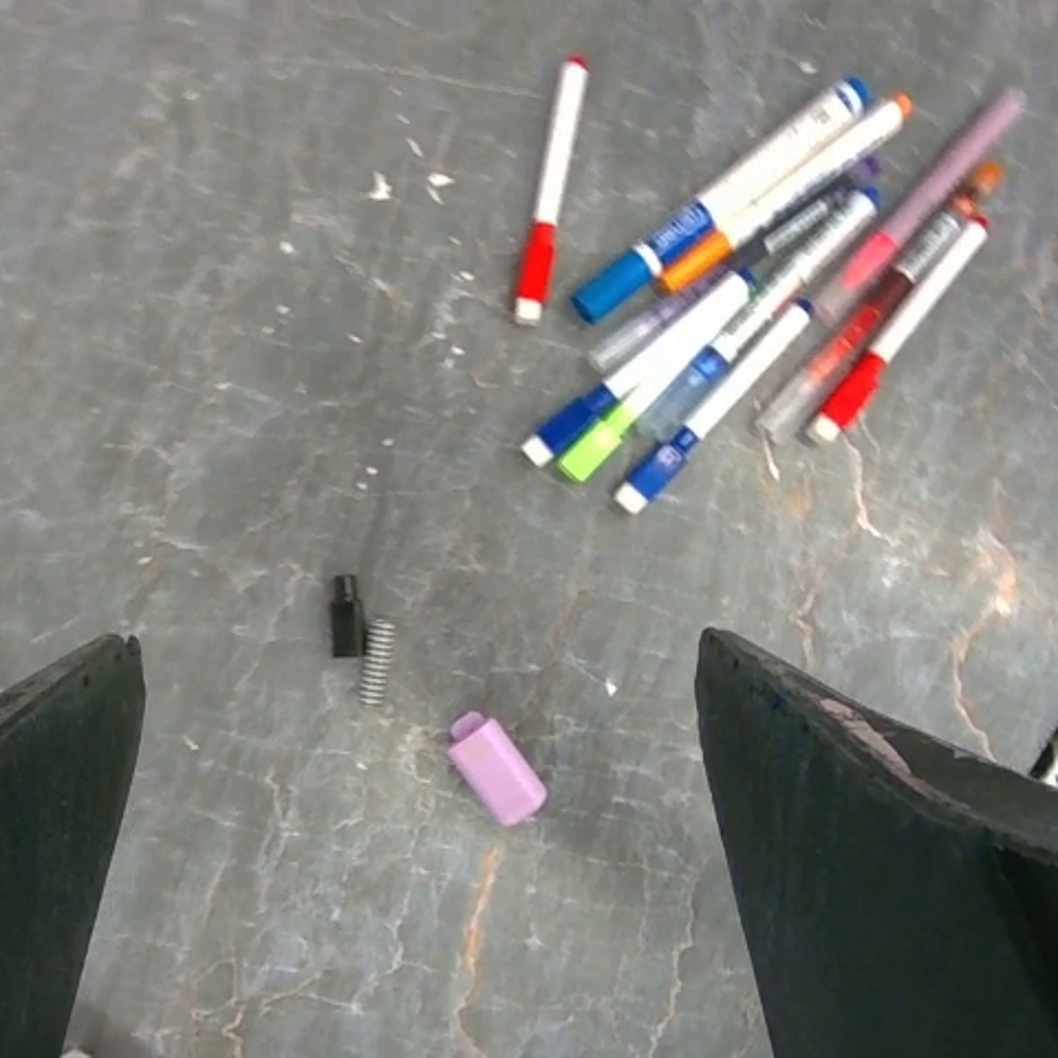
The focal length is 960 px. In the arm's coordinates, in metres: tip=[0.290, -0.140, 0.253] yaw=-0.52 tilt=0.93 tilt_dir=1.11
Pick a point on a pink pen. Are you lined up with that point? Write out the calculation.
Pink pen: at (999, 115)
Spot straight below the gripper: (468, 603)
Error right in the image ≈ 0.218 m
Error up in the image ≈ 0.196 m
Image right, in the arm's axes = (cos(yaw), sin(yaw)) = (cos(-0.52), sin(-0.52)) = (0.868, -0.497)
Image up, in the arm's axes = (-sin(yaw), cos(yaw)) = (0.497, 0.868)
Move = error right × image right + error up × image up = 0.218 × (0.868, -0.497) + 0.196 × (0.497, 0.868) = (0.287, 0.062) m
New position = tip + move = (0.290, -0.140) + (0.287, 0.062) = (0.577, -0.078) m
Distance to move = √(0.287² + 0.062²) = 0.294 m
Lined up (within 0.02 m)? 0.294 ≥ 0.02, so no
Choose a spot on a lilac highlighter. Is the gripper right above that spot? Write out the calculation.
Lilac highlighter: at (486, 759)
Spot straight below the gripper: (468, 603)
Error right in the image ≈ 0.007 m
Error up in the image ≈ -0.060 m
Image right, in the arm's axes = (cos(yaw), sin(yaw)) = (cos(-0.52), sin(-0.52)) = (0.868, -0.497)
Image up, in the arm's axes = (-sin(yaw), cos(yaw)) = (0.497, 0.868)
Move = error right × image right + error up × image up = 0.007 × (0.868, -0.497) + (-0.060) × (0.497, 0.868) = (-0.024, -0.056) m
New position = tip + move = (0.290, -0.140) + (-0.024, -0.056) = (0.266, -0.196) m
Distance to move = √((-0.024)² + (-0.056)²) = 0.061 m
Lined up (within 0.02 m)? 0.061 ≥ 0.02, so no
